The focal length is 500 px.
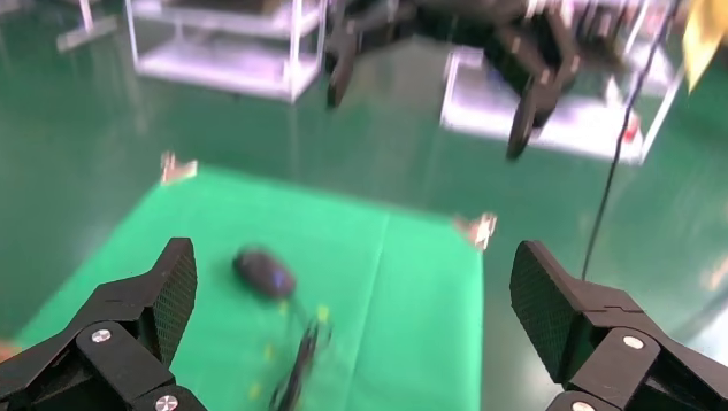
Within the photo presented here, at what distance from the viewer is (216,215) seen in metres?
0.751

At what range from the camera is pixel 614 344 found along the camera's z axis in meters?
0.107

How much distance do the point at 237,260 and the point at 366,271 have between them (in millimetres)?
178

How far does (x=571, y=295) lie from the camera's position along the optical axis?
0.130 m

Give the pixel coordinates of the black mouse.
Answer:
(265, 271)

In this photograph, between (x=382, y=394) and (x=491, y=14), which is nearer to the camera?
(x=491, y=14)

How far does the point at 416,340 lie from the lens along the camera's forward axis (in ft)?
2.038

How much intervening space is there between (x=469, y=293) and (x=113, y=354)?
2.070 feet

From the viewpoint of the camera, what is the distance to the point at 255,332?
600mm

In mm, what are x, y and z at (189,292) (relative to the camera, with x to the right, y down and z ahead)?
(-53, 26, 147)

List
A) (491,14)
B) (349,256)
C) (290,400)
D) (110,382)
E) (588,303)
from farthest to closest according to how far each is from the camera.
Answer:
1. (349,256)
2. (290,400)
3. (491,14)
4. (588,303)
5. (110,382)

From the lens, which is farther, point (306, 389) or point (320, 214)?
point (320, 214)

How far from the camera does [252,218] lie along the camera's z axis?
2.471 feet

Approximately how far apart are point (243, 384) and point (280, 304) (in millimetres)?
118

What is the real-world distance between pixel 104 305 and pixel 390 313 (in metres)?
0.551

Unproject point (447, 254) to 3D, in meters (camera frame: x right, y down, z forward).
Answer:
(0.120, 0.072, 0.737)

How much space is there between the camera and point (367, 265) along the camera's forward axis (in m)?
0.706

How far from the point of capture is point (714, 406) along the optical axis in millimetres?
97
